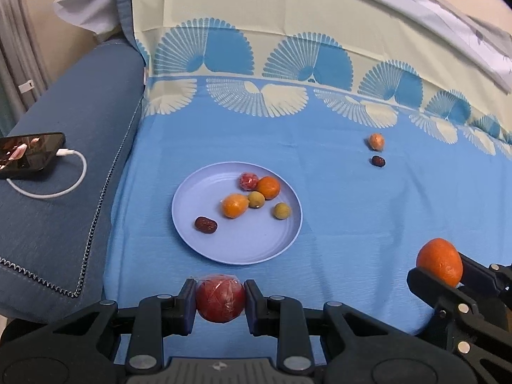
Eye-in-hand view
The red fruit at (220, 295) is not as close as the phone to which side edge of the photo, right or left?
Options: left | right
left
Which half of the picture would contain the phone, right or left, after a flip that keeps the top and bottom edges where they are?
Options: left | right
right
